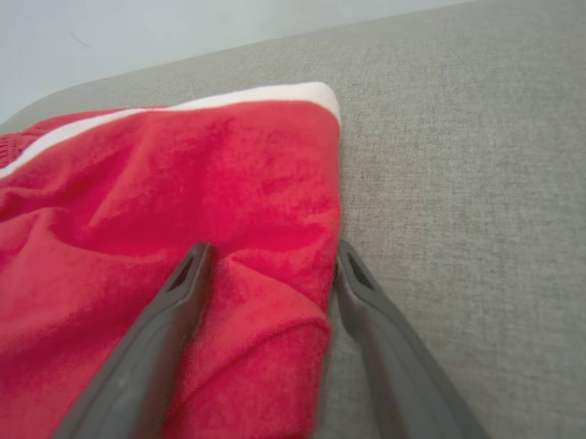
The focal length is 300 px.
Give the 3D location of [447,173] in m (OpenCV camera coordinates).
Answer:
(0.054, -0.016, 0.109)

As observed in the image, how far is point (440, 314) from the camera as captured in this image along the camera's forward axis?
0.262 ft

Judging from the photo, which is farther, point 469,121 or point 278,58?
point 278,58

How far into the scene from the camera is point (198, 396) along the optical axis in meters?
0.075

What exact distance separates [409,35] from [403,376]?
0.656 ft

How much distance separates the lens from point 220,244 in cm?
10.8

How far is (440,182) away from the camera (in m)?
0.107

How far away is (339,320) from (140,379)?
5.6cm

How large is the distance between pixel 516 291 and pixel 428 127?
0.074 metres

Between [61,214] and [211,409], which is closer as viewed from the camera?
[211,409]

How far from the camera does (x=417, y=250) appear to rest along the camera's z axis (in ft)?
0.306

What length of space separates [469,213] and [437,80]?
0.267 feet

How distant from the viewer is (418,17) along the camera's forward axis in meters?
0.210

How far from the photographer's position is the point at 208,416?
72mm

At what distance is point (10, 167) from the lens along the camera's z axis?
4.68 inches

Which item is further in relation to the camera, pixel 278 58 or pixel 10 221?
pixel 278 58

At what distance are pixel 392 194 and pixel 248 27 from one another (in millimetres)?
413

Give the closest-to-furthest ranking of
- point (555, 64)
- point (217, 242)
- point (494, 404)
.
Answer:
point (494, 404)
point (217, 242)
point (555, 64)

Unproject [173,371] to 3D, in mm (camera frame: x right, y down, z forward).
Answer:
(-30, 38, 71)

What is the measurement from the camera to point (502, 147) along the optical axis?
109 mm

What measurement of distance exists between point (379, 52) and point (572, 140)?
0.117m

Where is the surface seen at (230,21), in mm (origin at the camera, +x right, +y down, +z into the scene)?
(-86, -271, 422)

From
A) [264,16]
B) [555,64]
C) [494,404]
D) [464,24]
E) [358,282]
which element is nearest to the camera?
[494,404]
